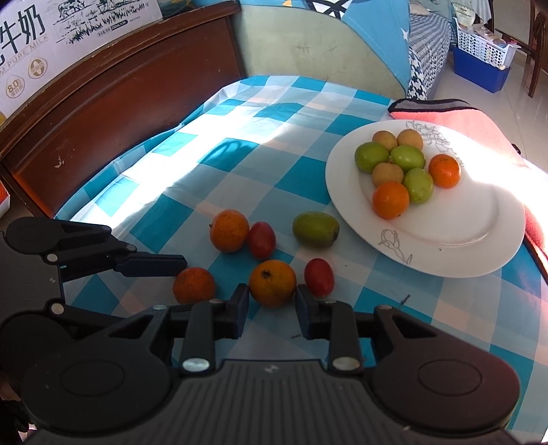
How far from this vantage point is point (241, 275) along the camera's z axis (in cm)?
19.1

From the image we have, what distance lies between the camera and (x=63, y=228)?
5.41 inches

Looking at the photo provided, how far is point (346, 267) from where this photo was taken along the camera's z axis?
17.6cm

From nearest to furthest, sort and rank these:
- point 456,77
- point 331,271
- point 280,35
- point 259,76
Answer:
point 331,271 < point 280,35 < point 259,76 < point 456,77

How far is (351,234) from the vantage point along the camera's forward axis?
192 millimetres

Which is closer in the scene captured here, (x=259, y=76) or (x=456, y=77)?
(x=259, y=76)

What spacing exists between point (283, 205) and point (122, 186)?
23.0 cm

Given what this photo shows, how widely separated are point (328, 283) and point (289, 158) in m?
0.16

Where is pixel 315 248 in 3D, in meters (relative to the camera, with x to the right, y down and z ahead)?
(0.035, 0.014, 0.191)

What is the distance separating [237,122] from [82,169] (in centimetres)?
23.6

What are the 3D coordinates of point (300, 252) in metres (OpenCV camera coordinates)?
(0.023, 0.017, 0.193)

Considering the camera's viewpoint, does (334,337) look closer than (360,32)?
Yes

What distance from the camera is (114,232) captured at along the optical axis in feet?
0.82

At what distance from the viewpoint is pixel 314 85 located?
37.7 centimetres

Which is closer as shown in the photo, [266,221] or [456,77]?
[266,221]

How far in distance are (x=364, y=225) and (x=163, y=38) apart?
368 millimetres

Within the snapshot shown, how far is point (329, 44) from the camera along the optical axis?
0.32 m

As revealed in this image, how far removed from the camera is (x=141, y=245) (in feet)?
0.75

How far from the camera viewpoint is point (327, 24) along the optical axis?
11.49 inches

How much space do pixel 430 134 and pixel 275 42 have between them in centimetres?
31.6

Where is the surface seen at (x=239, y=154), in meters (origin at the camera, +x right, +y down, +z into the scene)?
(-0.036, -0.087, 0.285)

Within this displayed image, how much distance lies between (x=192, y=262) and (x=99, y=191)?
22.8 centimetres

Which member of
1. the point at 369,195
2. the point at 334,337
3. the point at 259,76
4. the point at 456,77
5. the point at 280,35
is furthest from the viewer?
the point at 456,77
